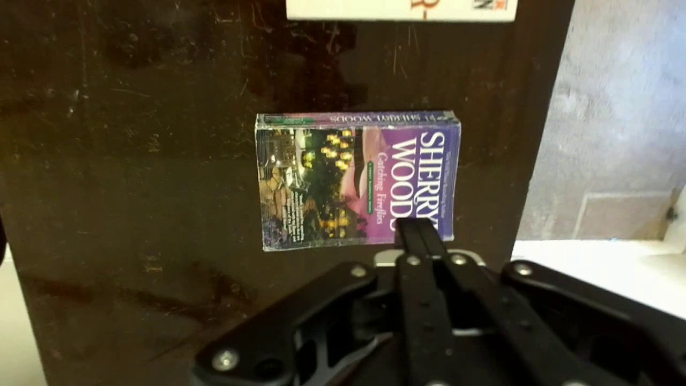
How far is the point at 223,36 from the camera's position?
308 mm

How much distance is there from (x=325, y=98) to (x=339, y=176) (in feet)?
0.221

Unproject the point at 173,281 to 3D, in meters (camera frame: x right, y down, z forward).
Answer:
(-0.172, 0.084, 0.391)

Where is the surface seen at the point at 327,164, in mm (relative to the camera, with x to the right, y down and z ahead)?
(-16, -27, 337)

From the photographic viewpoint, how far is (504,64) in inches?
13.47

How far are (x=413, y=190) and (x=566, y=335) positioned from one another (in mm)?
237

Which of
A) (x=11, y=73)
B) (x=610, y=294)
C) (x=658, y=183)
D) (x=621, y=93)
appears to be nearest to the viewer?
(x=610, y=294)

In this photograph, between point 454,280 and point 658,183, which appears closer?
point 454,280

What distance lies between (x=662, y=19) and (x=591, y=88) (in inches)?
9.59

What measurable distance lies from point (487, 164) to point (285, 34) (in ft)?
0.715

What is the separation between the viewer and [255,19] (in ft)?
1.002

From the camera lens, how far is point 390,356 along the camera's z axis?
0.292 ft

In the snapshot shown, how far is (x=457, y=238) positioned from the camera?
40.2 cm

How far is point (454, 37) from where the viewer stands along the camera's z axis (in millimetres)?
328

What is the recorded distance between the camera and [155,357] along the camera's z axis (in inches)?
16.77

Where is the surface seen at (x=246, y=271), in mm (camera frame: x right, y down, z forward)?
(-100, 75, 394)

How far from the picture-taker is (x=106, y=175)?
34.1 cm

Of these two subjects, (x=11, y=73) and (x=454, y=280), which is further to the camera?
(x=11, y=73)

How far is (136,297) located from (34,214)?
4.64 inches

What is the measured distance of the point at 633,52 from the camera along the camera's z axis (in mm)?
1105

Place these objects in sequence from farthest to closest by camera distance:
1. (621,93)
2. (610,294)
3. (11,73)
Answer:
(621,93), (11,73), (610,294)

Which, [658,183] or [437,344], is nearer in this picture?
[437,344]

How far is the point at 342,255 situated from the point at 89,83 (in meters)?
0.263
